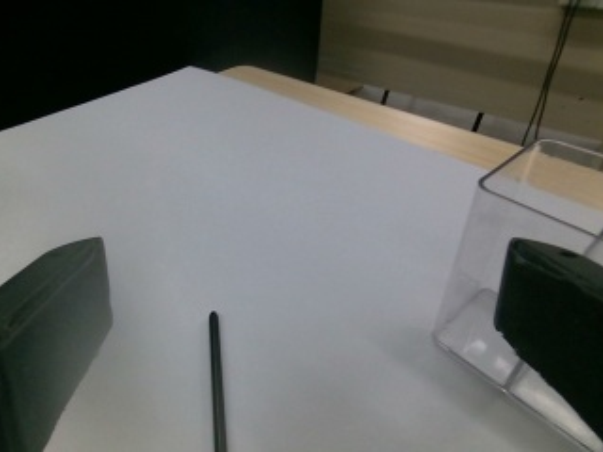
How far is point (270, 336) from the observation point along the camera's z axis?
23.0 centimetres

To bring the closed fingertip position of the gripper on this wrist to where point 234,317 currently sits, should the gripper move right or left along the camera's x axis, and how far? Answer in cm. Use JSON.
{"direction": "left", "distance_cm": 3.8}

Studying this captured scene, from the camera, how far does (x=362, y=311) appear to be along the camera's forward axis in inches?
9.61

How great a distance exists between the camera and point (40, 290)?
6.5 centimetres

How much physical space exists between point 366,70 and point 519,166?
153.3 centimetres

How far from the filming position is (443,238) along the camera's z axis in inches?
11.58

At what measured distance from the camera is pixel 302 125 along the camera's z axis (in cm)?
43.3

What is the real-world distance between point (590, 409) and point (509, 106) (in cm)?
147.2

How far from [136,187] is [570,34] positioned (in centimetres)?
129.4

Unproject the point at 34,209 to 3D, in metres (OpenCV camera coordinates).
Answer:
(-0.223, -0.013, 0.321)

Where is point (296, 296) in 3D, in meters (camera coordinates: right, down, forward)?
(-0.004, 0.044, 0.253)

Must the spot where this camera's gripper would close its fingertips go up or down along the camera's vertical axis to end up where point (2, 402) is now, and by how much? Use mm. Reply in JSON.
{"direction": "down", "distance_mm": 17}

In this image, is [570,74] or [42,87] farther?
[570,74]

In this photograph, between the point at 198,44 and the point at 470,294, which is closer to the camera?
the point at 470,294

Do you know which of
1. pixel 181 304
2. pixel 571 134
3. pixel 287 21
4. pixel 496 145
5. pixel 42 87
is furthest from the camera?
pixel 571 134

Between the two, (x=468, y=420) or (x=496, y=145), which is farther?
(x=496, y=145)

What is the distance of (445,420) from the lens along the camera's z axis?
195 mm

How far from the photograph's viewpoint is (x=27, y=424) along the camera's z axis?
0.058 metres

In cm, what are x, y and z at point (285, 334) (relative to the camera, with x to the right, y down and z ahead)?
(-1.0, 6.1, 23.1)

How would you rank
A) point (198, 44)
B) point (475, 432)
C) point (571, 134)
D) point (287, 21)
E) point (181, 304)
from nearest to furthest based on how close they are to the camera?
point (475, 432)
point (181, 304)
point (198, 44)
point (287, 21)
point (571, 134)

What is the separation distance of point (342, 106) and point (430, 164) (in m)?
0.191

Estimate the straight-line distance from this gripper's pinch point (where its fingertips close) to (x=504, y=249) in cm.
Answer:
10.3

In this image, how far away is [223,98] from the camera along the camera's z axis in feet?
1.610

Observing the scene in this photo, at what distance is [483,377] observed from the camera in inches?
8.36

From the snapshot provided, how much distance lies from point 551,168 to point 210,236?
0.209 meters

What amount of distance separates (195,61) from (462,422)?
95.9 centimetres

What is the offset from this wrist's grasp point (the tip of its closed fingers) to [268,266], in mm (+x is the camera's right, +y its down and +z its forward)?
(-21, 19, 160)
